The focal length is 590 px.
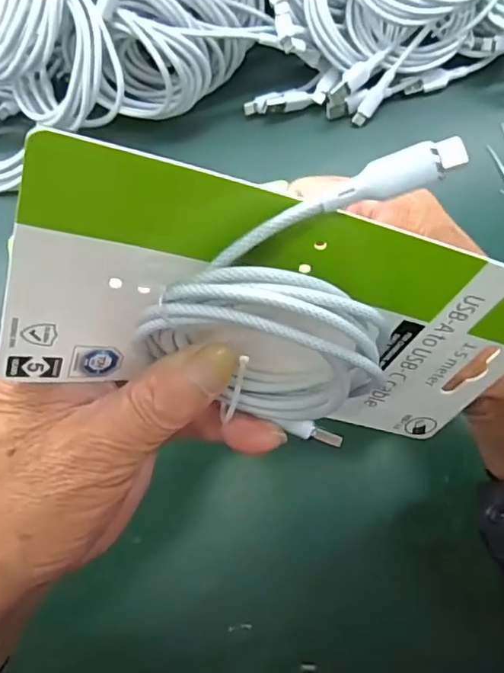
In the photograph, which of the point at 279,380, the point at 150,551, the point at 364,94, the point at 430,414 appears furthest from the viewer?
the point at 364,94

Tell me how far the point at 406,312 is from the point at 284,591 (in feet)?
0.711

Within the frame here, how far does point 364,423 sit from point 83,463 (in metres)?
0.115

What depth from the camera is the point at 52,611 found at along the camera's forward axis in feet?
1.076

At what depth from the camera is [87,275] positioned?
17.9cm

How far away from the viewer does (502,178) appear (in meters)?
0.389

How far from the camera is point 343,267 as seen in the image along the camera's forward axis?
0.185m

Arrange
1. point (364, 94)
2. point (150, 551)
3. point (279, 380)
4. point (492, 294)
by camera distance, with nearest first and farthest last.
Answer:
point (492, 294) < point (279, 380) < point (150, 551) < point (364, 94)

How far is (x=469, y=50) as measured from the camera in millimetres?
384

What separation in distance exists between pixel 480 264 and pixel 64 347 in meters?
0.138

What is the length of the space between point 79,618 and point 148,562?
4.4 cm

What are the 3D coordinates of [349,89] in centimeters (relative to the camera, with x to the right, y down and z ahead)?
(6.5, -16.4, 37.9)

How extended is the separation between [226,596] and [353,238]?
0.819 ft

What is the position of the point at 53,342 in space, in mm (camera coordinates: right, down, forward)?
(-66, 2, 198)

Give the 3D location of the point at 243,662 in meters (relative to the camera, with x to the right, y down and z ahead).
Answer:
(-0.005, 0.177, 0.333)

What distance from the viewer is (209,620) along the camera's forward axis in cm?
34.0

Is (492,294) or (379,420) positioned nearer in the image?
(492,294)

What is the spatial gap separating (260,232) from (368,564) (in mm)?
257

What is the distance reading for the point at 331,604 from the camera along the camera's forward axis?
34.3 cm

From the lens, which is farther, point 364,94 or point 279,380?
point 364,94

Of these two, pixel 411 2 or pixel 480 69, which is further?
pixel 480 69

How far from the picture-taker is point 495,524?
9.20 inches

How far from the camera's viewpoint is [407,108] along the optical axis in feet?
1.321
